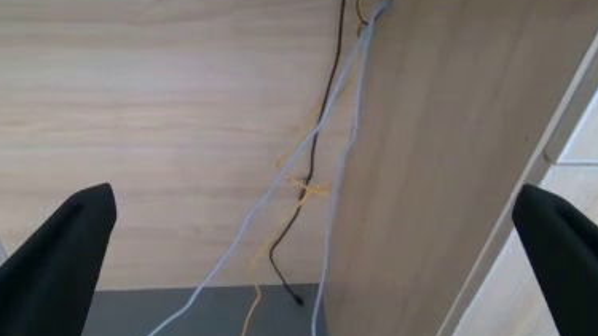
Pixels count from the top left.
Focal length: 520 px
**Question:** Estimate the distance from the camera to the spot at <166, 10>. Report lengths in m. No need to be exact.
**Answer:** 0.79 m

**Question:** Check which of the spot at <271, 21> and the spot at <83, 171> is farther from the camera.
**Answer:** the spot at <83, 171>

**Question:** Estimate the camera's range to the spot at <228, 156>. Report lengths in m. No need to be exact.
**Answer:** 0.97 m

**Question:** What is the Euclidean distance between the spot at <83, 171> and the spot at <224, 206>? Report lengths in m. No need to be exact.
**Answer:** 0.27 m

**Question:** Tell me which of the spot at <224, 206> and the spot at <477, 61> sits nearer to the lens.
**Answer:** the spot at <477, 61>

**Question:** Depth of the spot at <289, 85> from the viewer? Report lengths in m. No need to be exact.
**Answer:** 0.89 m

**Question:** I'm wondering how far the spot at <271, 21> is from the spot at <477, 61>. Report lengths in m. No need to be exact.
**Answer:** 0.39 m

